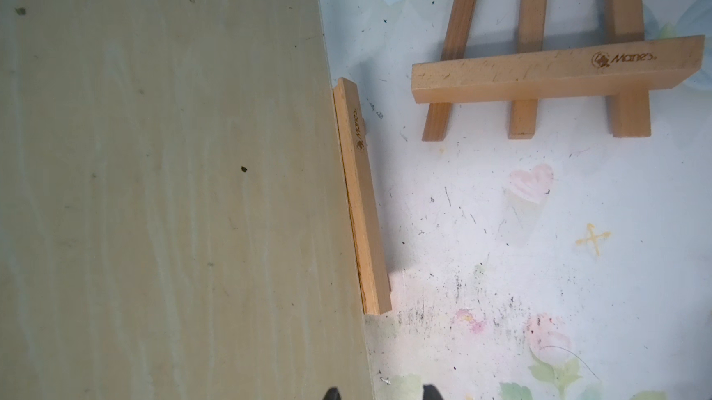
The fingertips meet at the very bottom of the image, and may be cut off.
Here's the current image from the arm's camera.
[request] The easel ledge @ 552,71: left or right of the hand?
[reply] right
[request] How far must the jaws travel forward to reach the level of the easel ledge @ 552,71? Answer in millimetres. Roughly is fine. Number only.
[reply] 180
